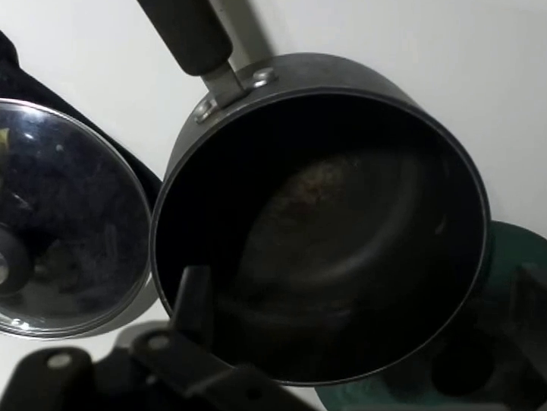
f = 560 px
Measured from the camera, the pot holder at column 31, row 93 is 36.5cm away.
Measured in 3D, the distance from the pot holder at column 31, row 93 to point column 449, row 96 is 28.5cm.
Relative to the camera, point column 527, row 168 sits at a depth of 42.3cm.
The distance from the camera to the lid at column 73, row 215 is 39.7cm.
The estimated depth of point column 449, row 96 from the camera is 39.6cm.
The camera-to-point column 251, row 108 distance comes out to 26.2cm.
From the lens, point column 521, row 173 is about 42.5cm away.
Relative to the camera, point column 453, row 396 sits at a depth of 48.5cm.
